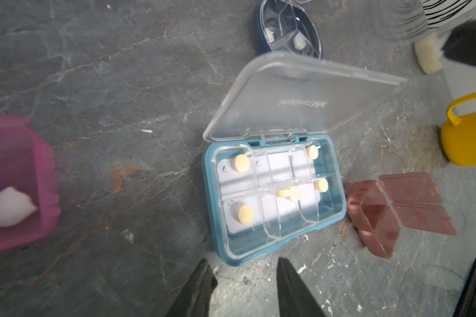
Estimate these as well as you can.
**the small brown pillbox seen at column 398, row 210 less than 0.4 meters from the end effector fingertips
1) Yes
2) No**
1

**How far in the gripper's pointing direction does the blue-grey rectangular pillbox seen at column 274, row 195 lie beyond the fingertips?
1) 0.143 meters
2) 0.086 meters
3) 0.031 meters
4) 0.051 meters**
4

**Is it a move to the right to line the TCP up with the blue-grey rectangular pillbox seen at column 274, row 195?
1) No
2) Yes**
2

